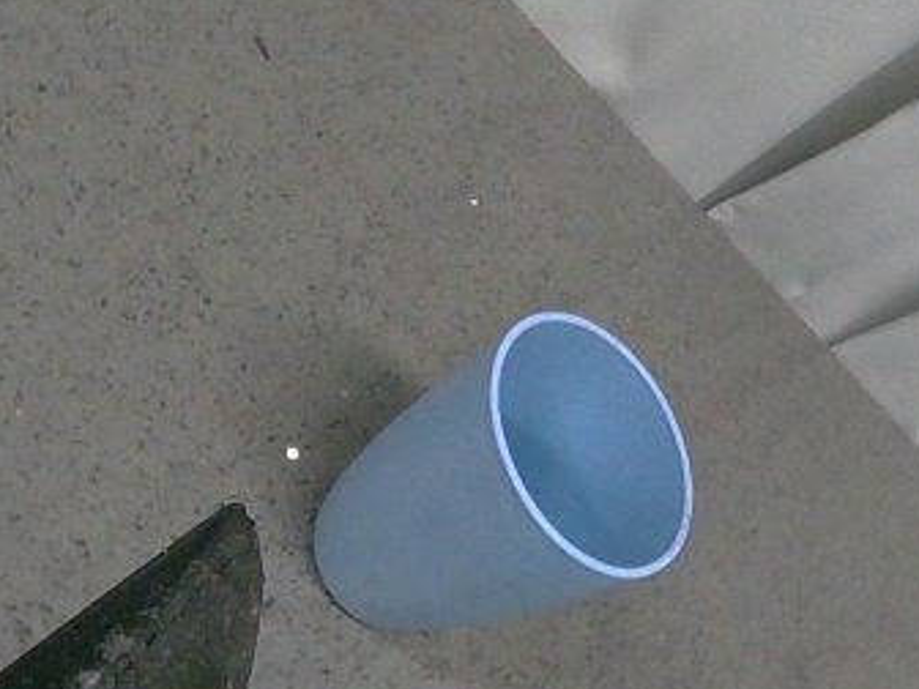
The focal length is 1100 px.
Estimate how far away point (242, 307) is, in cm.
36.4
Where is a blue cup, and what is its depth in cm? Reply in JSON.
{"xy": [433, 529], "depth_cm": 29.3}
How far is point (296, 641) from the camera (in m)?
0.329
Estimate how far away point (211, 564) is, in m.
0.090
